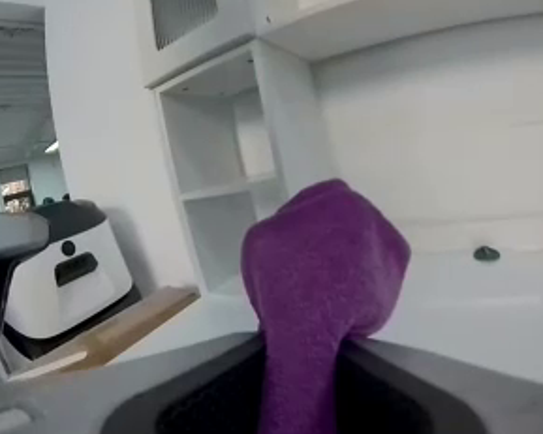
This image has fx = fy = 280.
Is it the case that the point at (96, 40) is closer to the camera than the point at (448, 230)?
No.
Tell me the distance from the camera to the point at (431, 134).
That's 53.5 centimeters.
Tell me how far into the scene the point at (51, 256) sits, measured from the camera.
About 82.1 centimeters.
